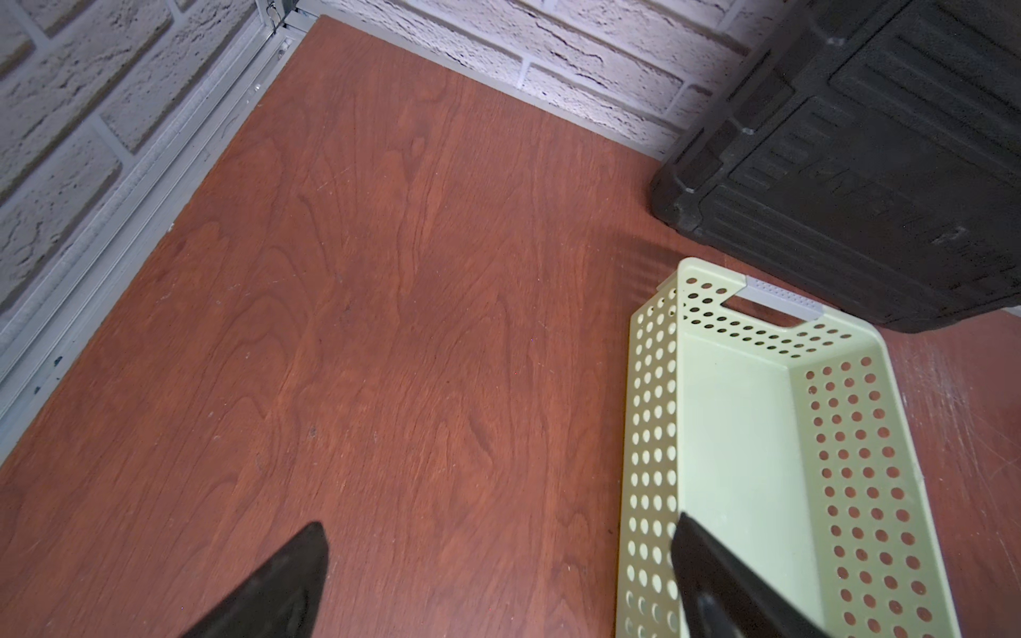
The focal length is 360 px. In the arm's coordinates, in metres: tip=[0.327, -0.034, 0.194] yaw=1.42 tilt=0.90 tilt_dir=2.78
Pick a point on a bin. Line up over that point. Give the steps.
Bin: at (734, 430)
Where the gripper would land: (440, 501)
Error right in the picture ≈ 0.273 m
Error up in the picture ≈ 0.055 m
Picture right, in the arm's axes = (cos(yaw), sin(yaw)) = (cos(1.42), sin(1.42)) = (0.150, 0.989)
Picture up, in the arm's axes = (-sin(yaw), cos(yaw)) = (-0.989, 0.150)
Move = error right × picture right + error up × picture up = 0.273 × (0.150, 0.989) + 0.055 × (-0.989, 0.150) = (-0.013, 0.278) m
New position = tip + move = (0.327, -0.034) + (-0.013, 0.278) = (0.314, 0.244) m
Distance to move = √((-0.013)² + 0.278²) = 0.278 m
Lined up before the move (within 0.02 m)? 0.278 ≥ 0.02, so no
